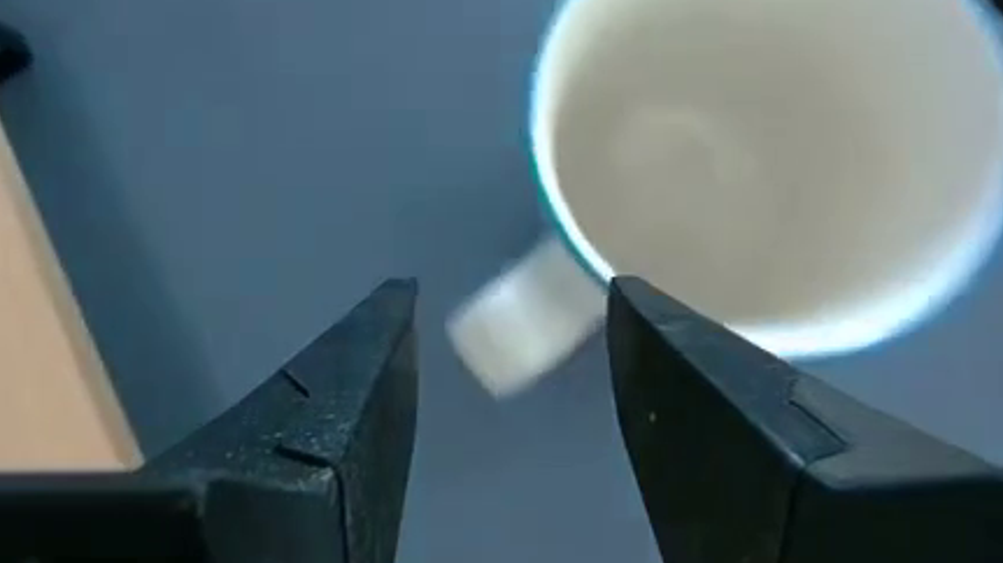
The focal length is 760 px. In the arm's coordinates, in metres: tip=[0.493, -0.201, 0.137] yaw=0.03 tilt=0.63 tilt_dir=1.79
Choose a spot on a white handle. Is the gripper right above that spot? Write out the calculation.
White handle: at (527, 317)
Where the gripper would land: (548, 349)
Error right in the image ≈ -0.005 m
Error up in the image ≈ 0.007 m
Image right, in the arm's axes = (cos(yaw), sin(yaw)) = (cos(0.03), sin(0.03)) = (1.000, 0.030)
Image up, in the arm's axes = (-sin(yaw), cos(yaw)) = (-0.030, 1.000)
Move = error right * image right + error up * image up = -0.005 * (1.000, 0.030) + 0.007 * (-0.030, 1.000) = (-0.005, 0.007) m
New position = tip + move = (0.493, -0.201) + (-0.005, 0.007) = (0.488, -0.194) m
Length of the move = sqrt((-0.005)^2 + 0.007^2) = 0.009 m
Lined up (within 0.02 m)? 0.009 < 0.02, so yes
